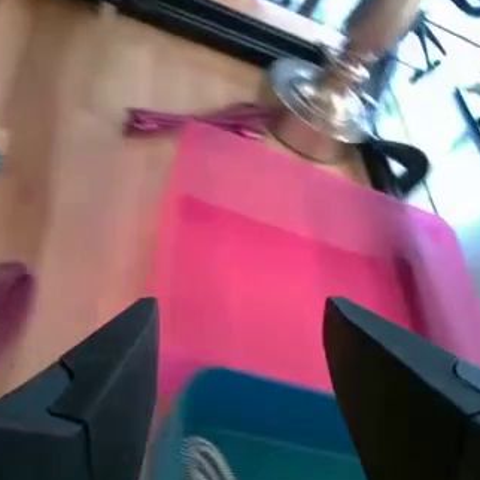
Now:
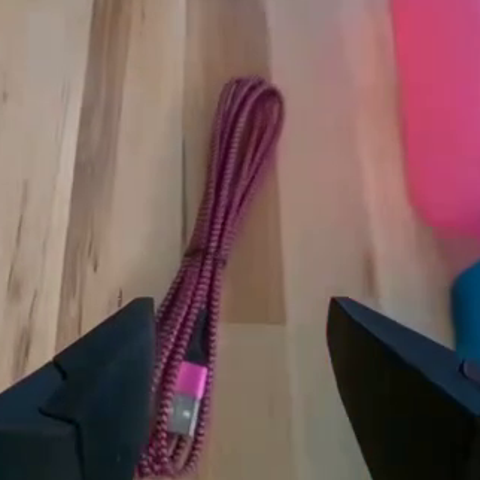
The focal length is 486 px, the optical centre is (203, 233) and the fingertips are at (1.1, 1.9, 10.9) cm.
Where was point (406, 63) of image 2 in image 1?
[151, 257]
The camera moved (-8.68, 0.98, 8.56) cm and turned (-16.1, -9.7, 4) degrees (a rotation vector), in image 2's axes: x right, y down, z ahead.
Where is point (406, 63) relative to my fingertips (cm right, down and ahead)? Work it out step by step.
Match in image 1: (151, 257)
Lens distortion: small
With the camera's turn undone = (151, 257) rotated by (16.1, 9.7, -4) degrees = (231, 119)
Shift in x = 231 - 406 = -175 px
Pixels from centre = 231 - 203 = 28 px
Depth = (focal length * move right - pixels from centre * move ahead) / shift = (486 * (-8.68) - 28 * 8.56) / (-175) = (-4218.48 - 239.68) / (-175) = -4458.16 / (-175) = 25.5 cm
Right of the camera = (x - centre x) * depth / focal length = (406 - 203) * 25.5 / 486 = 10.7 cm
Down from the camera = (y - centre y) * depth / focal length = (63 - 233) * 25.5 / 486 = -8.9 cm
Offset = (right, down, depth) - fingertips = (10.7, -8.9, 25.5) - (1.1, 1.9, 10.9) = (9.6, -10.8, 14.6) cm
Between the fingers? no
